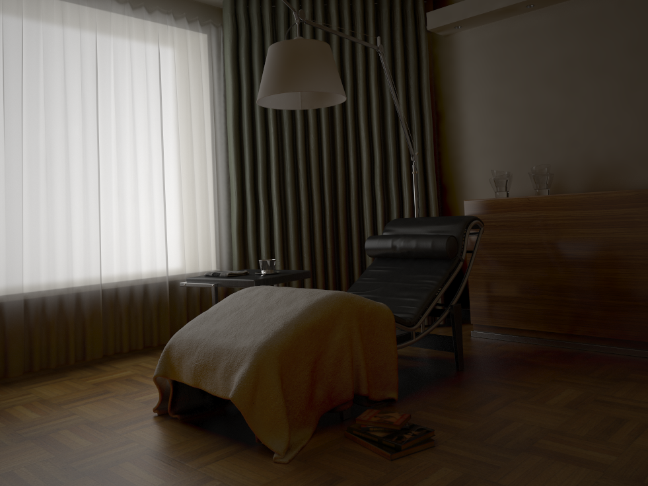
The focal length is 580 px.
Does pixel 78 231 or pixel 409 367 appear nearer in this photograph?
pixel 409 367

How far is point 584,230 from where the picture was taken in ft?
11.0

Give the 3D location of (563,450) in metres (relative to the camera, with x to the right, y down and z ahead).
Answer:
(0.81, 0.70, 2.05)

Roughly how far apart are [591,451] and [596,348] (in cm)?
147

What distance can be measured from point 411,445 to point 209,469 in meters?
0.69

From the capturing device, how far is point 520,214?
141 inches

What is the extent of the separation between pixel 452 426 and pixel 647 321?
1510 millimetres

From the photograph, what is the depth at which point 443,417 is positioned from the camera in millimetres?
2422

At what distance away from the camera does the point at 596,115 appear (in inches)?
144

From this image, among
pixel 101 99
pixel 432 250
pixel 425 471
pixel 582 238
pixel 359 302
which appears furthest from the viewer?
pixel 101 99

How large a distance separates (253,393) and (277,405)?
98 millimetres

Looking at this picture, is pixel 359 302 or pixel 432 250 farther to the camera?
pixel 432 250

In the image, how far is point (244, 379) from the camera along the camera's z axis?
6.93 ft

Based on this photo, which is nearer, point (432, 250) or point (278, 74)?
point (278, 74)

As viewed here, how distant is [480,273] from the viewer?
381 cm

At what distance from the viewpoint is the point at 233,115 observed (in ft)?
13.7

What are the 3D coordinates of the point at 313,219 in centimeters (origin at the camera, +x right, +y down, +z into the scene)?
(-8, -17, 427)

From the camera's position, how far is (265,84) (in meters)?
2.74

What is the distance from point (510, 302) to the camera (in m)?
3.68

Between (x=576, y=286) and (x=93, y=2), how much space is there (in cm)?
339

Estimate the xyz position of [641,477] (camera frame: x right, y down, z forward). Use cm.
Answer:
(96, 70, 184)

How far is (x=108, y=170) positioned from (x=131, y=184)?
0.60 feet

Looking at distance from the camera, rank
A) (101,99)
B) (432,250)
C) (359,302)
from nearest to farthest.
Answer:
(359,302), (432,250), (101,99)
